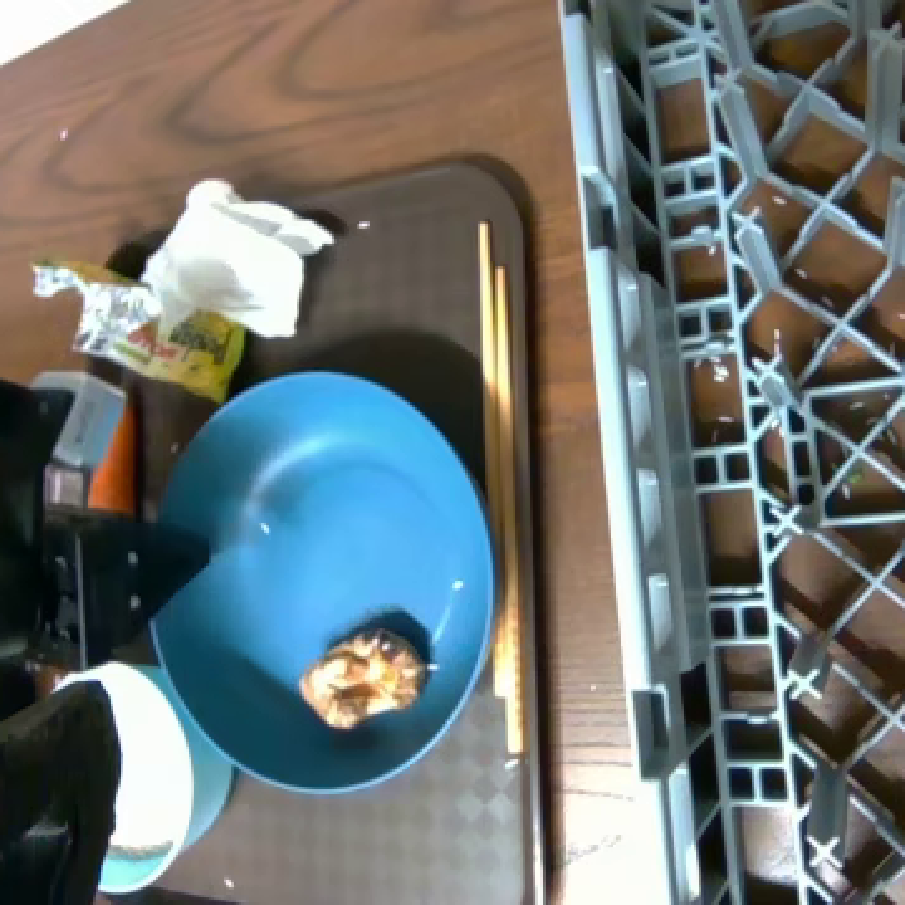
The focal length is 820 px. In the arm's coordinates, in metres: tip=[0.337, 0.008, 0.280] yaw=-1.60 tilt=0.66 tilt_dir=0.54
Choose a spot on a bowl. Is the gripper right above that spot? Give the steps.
Bowl: at (320, 486)
Where the gripper would land: (773, 599)
Gap right in the picture ≈ -0.239 m
Gap up in the picture ≈ 0.053 m
Picture right, in the arm's axes = (cos(yaw), sin(yaw)) = (cos(-1.60), sin(-1.60)) = (-0.029, -1.000)
Picture up, in the arm's axes = (-sin(yaw), cos(yaw)) = (1.000, -0.029)
Move = gap right × picture right + gap up × picture up = -0.239 × (-0.029, -1.000) + 0.053 × (1.000, -0.029) = (0.060, 0.237) m
Goal = tip + move = (0.337, 0.008) + (0.060, 0.237) = (0.397, 0.245) m
Distance to move = √(0.060² + 0.237²) = 0.244 m
Lined up (within 0.02 m)? 0.244 ≥ 0.02, so no
